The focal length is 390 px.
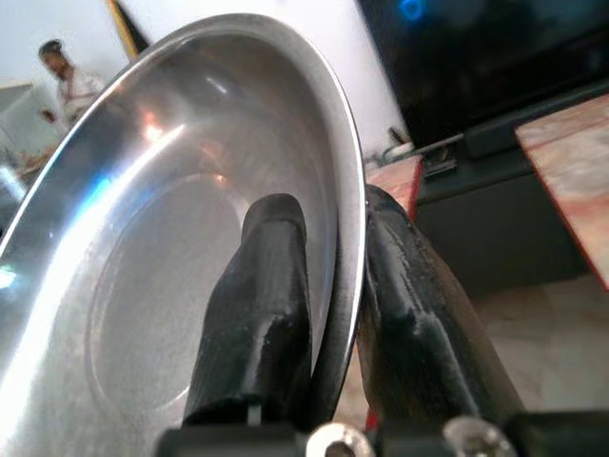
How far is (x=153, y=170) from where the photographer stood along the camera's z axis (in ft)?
0.60

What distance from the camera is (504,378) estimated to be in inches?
2.40

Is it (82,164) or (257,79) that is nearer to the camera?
(257,79)

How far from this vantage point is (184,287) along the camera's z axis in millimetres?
142

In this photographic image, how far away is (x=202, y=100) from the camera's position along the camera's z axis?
159mm

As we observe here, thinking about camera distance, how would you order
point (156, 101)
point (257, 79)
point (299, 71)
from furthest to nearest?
point (156, 101), point (257, 79), point (299, 71)

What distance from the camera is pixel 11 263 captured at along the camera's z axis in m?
0.18

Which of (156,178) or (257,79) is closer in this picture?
(257,79)

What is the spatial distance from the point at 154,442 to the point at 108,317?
6.3 centimetres

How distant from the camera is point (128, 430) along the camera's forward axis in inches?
5.07

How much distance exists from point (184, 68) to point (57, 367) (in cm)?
13.5

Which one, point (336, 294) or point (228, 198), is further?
point (228, 198)

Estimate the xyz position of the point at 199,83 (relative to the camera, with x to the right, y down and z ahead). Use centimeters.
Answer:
(-4.3, -6.0, 15.5)

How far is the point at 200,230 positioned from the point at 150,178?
0.05 m

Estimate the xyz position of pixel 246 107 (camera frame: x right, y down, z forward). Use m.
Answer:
(-0.022, -0.046, 0.142)

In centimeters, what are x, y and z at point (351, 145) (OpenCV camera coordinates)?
(0.9, -1.7, 7.8)

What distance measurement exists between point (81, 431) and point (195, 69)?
0.14 meters

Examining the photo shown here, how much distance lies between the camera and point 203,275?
13.8 centimetres

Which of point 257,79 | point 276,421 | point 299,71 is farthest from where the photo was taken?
point 257,79

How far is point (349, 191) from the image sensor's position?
0.07 m

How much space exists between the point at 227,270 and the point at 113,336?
0.11 m

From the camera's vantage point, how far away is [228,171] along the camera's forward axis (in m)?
0.15

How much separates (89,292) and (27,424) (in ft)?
0.18
